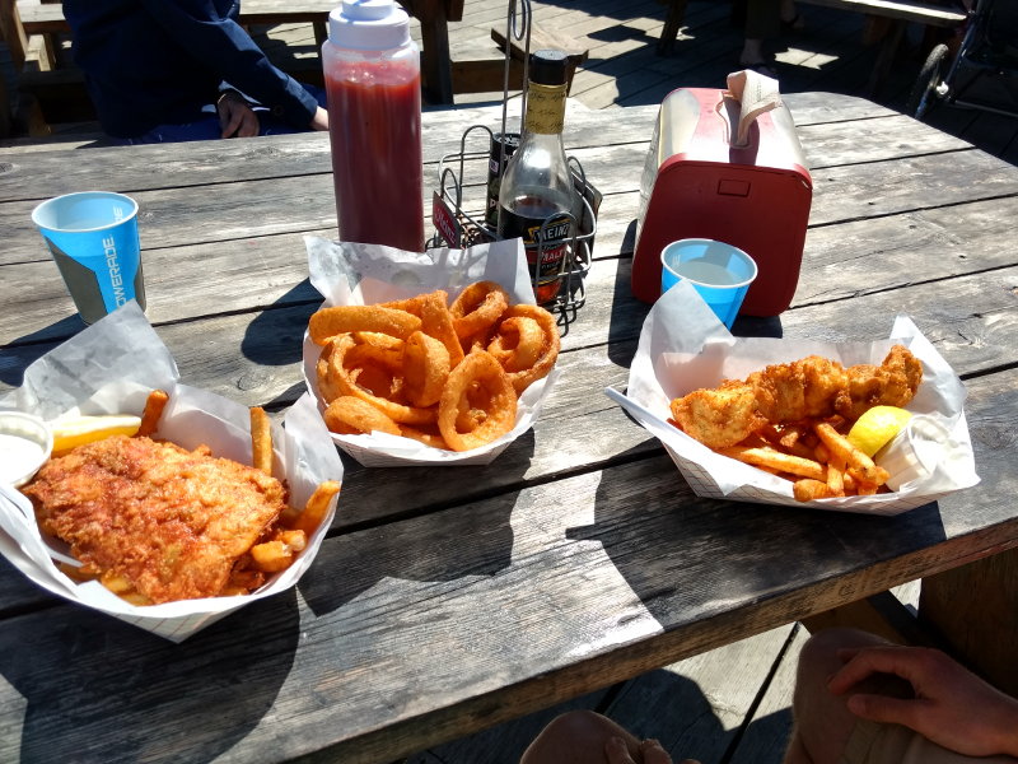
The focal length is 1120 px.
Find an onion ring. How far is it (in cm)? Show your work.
Location: (360, 321)
Edge pixels: (308, 324), (420, 320)
Size in the image = √((420 - 308)² + (324 - 320)²) = 112 px
Real size ≈ 7.7 cm
Depth = focal length × real size / size in the image = 1120 × 7.7 / 112 = 77.0 cm
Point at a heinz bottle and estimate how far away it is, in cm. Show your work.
Location: (541, 177)
Edge pixels: (538, 302), (543, 50)
Size in the image = √((543 - 538)² + (302 - 50)²) = 252 px
Real size ≈ 20.1 cm
Depth = focal length × real size / size in the image = 1120 × 20.1 / 252 = 89.3 cm
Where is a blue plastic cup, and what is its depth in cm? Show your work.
Location: (94, 248)
Edge pixels: (73, 194), (117, 307)
Size in the image = √((117 - 73)² + (307 - 194)²) = 121 px
Real size ≈ 8.9 cm
Depth = focal length × real size / size in the image = 1120 × 8.9 / 121 = 82.4 cm
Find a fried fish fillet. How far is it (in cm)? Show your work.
Location: (154, 512)
Edge pixels: (22, 489), (266, 527)
Size in the image = √((266 - 22)² + (527 - 489)²) = 247 px
Real size ≈ 14.5 cm
Depth = focal length × real size / size in the image = 1120 × 14.5 / 247 = 65.7 cm
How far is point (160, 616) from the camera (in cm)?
61.0
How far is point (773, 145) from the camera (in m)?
0.906
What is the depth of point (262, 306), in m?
0.918
